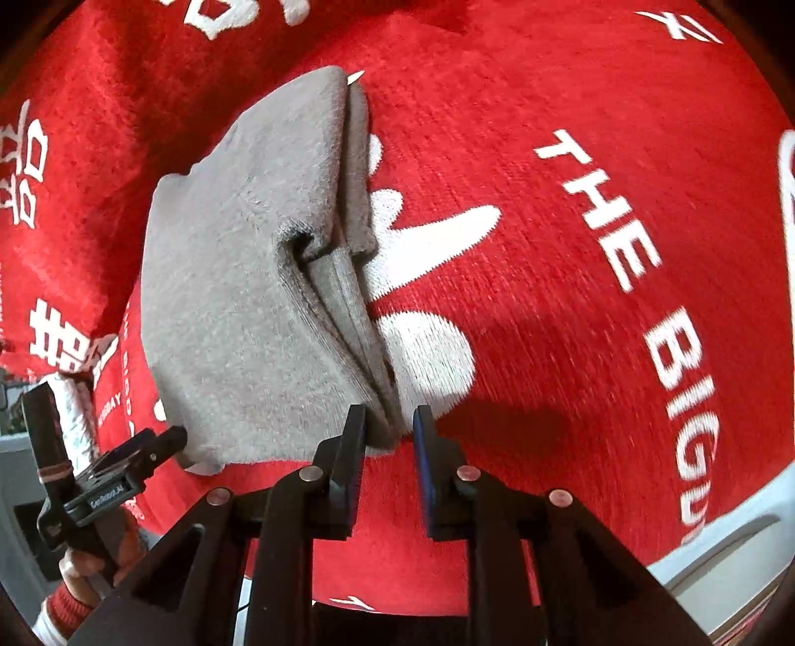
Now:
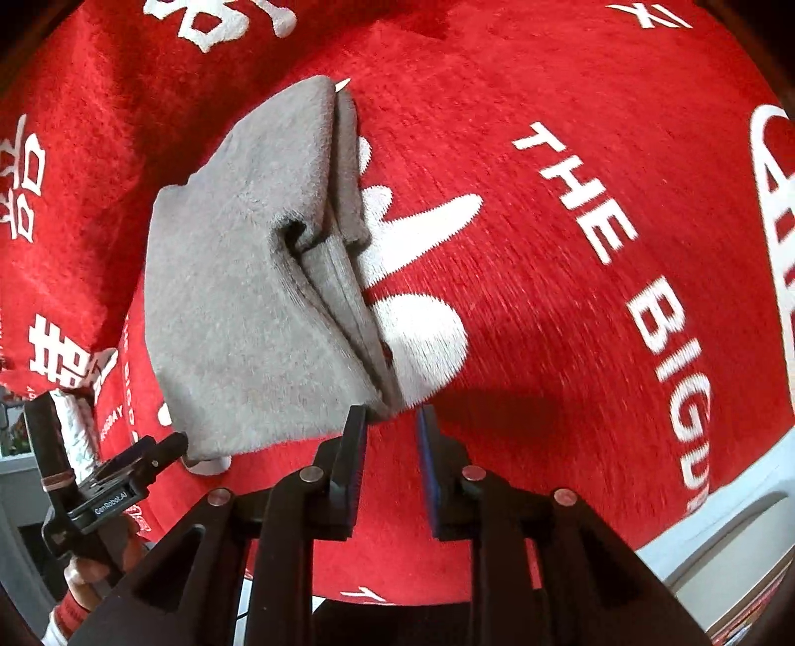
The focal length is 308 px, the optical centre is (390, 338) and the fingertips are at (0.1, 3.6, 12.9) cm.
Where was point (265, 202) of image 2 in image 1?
[268, 205]
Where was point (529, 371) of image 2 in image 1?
[538, 403]
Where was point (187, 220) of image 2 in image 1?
[187, 214]
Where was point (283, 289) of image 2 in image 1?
[293, 308]
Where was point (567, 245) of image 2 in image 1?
[588, 268]
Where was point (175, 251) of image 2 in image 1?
[174, 247]
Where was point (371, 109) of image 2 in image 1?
[384, 104]
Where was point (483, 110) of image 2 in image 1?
[504, 112]
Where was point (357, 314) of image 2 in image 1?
[363, 334]
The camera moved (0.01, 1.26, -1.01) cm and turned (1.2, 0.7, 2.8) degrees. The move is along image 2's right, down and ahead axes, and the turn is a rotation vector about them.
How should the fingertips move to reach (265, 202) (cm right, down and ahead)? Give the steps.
Same point in image 1: (268, 205)
Lens distortion: too large to triangulate
Depth: about 15.4 cm
Right of the camera: about -7.2 cm
Down from the camera: about -7.8 cm
From the fingertips = (right, down, depth) - fingertips = (-7.2, -7.8, 15.4) - (0.1, 3.6, 12.9) = (-7.3, -11.4, 2.5) cm
Between the fingers? no
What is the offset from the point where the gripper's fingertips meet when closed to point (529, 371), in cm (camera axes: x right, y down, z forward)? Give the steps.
Same point in image 1: (538, 403)
Lens distortion: too large to triangulate
Depth: about 13.3 cm
Right of the camera: about 6.5 cm
Down from the camera: about 1.6 cm
From the fingertips = (right, down, depth) - fingertips = (6.5, 1.6, 13.3) - (0.1, 3.6, 12.9) = (6.4, -2.0, 0.4) cm
Between the fingers? no
